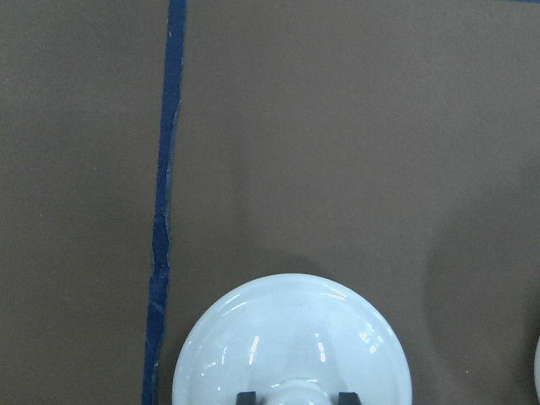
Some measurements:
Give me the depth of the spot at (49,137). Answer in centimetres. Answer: 20.1
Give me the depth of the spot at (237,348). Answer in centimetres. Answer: 18.3
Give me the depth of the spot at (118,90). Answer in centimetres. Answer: 20.4
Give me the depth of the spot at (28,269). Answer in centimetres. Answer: 19.6
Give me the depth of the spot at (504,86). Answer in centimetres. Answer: 21.1
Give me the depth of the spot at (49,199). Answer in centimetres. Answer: 19.9
